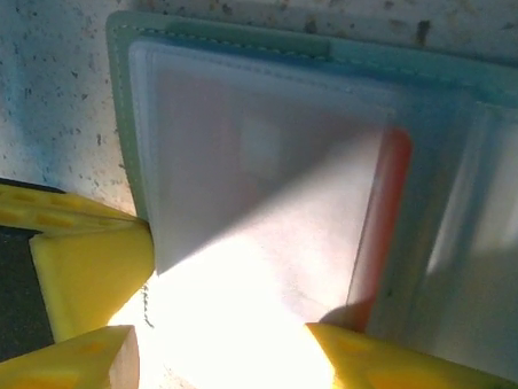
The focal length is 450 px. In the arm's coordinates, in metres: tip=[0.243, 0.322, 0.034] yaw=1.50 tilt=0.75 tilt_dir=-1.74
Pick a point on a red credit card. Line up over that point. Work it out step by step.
Red credit card: pixel (382, 226)
Spot straight below the gripper: (258, 314)
Error right in the image ≈ 0.025 m
Error up in the image ≈ 0.032 m
Image right, in the arm's axes = (cos(yaw), sin(yaw)) = (cos(1.50), sin(1.50)) = (0.071, 0.997)
Image up, in the arm's axes = (-sin(yaw), cos(yaw)) = (-0.997, 0.071)
Move = error right * image right + error up * image up = 0.025 * (0.071, 0.997) + 0.032 * (-0.997, 0.071) = (-0.030, 0.027) m
Target = tip + move = (0.243, 0.322) + (-0.030, 0.027) = (0.213, 0.349) m
Length of the move = sqrt((-0.030)^2 + 0.027^2) = 0.040 m
Lined up before the move (within 0.02 m)? 0.040 >= 0.02, so no
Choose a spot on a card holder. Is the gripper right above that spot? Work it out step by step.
Card holder: pixel (234, 187)
Spot straight below the gripper: (258, 314)
Error right in the image ≈ -0.006 m
Error up in the image ≈ 0.030 m
Image right, in the arm's axes = (cos(yaw), sin(yaw)) = (cos(1.50), sin(1.50)) = (0.071, 0.997)
Image up, in the arm's axes = (-sin(yaw), cos(yaw)) = (-0.997, 0.071)
Move = error right * image right + error up * image up = -0.006 * (0.071, 0.997) + 0.030 * (-0.997, 0.071) = (-0.030, -0.004) m
Target = tip + move = (0.243, 0.322) + (-0.030, -0.004) = (0.213, 0.318) m
Length of the move = sqrt((-0.030)^2 + (-0.004)^2) = 0.030 m
Lined up (within 0.02 m)? 0.030 >= 0.02, so no
